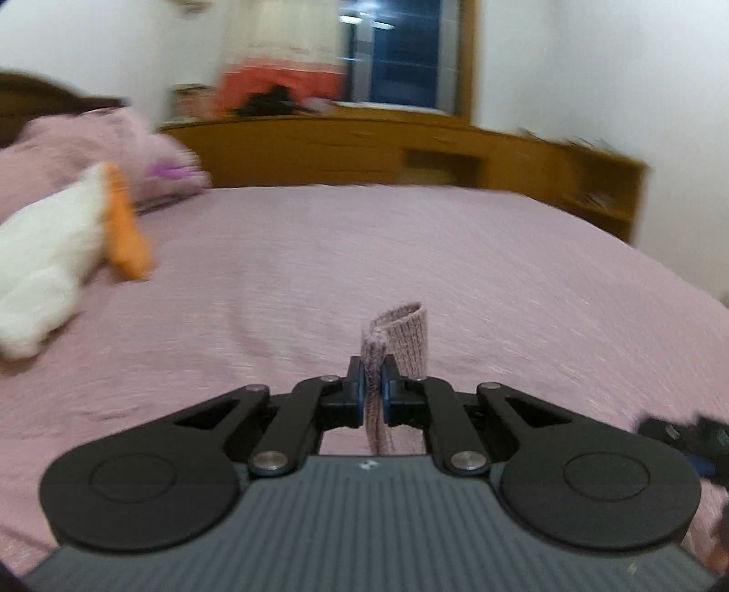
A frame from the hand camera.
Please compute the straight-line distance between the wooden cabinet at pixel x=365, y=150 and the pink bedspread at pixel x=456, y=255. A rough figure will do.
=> It's about 177cm.
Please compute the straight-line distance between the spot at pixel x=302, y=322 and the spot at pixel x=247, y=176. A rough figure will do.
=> It's about 203cm.
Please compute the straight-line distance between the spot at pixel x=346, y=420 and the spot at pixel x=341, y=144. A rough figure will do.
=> It's about 234cm.
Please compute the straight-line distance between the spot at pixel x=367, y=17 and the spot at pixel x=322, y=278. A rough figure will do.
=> It's about 282cm.
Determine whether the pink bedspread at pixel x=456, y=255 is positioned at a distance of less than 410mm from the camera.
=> No.
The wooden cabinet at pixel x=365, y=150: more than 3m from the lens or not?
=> No.
